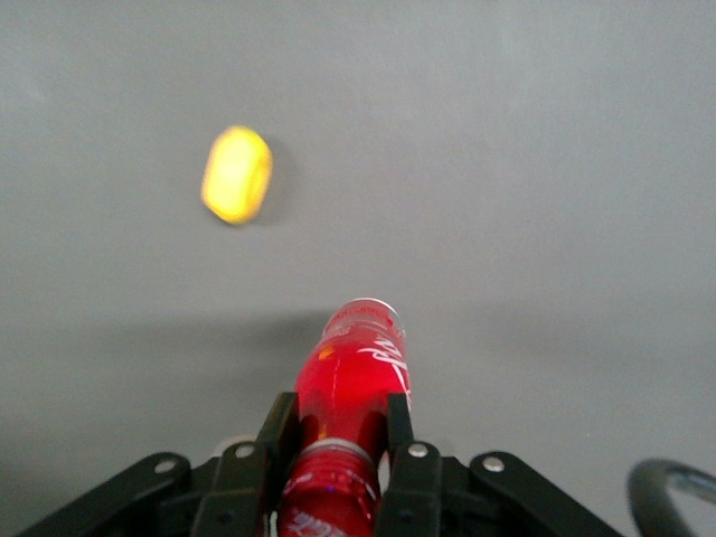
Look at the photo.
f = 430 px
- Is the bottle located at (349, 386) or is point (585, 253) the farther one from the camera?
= point (585, 253)
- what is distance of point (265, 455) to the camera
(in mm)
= 113
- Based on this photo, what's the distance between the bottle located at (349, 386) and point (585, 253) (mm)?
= 385
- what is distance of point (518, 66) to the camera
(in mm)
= 406
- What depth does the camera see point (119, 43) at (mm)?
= 380
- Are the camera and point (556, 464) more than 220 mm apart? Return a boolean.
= True
